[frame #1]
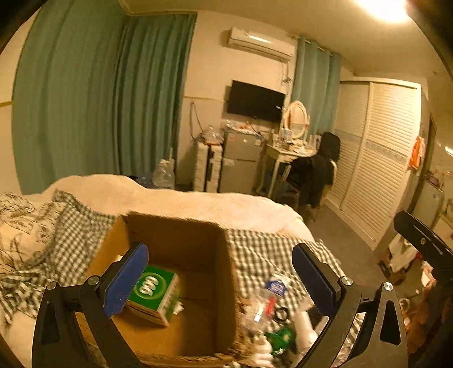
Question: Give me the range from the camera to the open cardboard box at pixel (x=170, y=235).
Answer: Seen from the camera, the open cardboard box at pixel (x=170, y=235) lies at a depth of 37.5 centimeters.

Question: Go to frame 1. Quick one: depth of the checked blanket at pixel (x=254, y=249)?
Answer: The scene depth at the checked blanket at pixel (x=254, y=249) is 49.2 centimeters.

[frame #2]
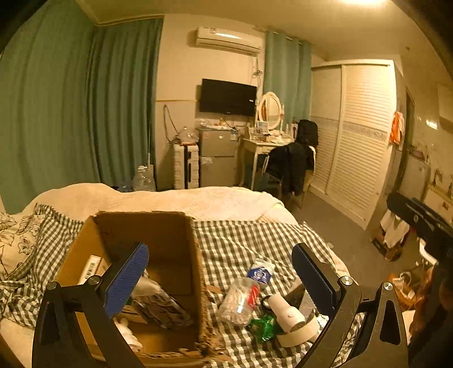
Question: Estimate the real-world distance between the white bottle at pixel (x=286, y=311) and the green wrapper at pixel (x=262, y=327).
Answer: The real-world distance between the white bottle at pixel (x=286, y=311) and the green wrapper at pixel (x=262, y=327) is approximately 5.2 centimeters.

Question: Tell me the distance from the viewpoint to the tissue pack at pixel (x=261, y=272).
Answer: From the look of it, the tissue pack at pixel (x=261, y=272) is 36.7 centimeters from the camera.

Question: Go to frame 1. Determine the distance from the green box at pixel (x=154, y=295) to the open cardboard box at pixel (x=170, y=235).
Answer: Going straight from the green box at pixel (x=154, y=295) to the open cardboard box at pixel (x=170, y=235) covers 14.8 centimeters.

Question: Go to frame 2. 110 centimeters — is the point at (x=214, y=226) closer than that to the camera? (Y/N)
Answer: Y

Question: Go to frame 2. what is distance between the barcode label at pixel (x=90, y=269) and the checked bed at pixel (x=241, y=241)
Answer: distance from the barcode label at pixel (x=90, y=269) to the checked bed at pixel (x=241, y=241) is roughly 38.7 centimeters

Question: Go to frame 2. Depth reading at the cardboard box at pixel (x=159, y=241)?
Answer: Seen from the camera, the cardboard box at pixel (x=159, y=241) lies at a depth of 36.5 centimeters.

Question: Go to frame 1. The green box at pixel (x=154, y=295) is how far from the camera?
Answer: The z-distance from the camera to the green box at pixel (x=154, y=295) is 25.3 centimeters.

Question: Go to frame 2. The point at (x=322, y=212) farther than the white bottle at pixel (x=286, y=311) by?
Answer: Relative to the camera, the point at (x=322, y=212) is deeper than the white bottle at pixel (x=286, y=311) by 170.9 centimeters.

